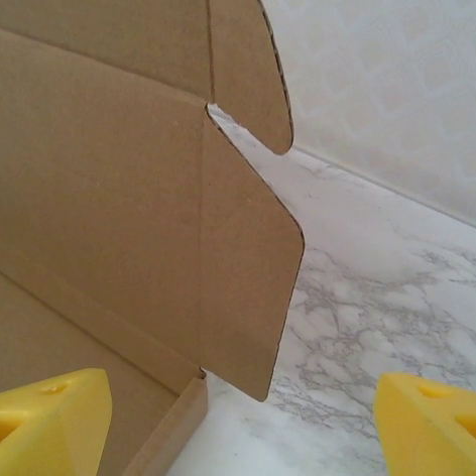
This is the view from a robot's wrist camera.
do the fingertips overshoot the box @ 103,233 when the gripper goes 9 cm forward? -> No.
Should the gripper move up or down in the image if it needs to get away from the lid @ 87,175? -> Down.
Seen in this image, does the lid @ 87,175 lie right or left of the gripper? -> Left.
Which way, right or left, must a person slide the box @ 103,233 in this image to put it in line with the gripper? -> Right.
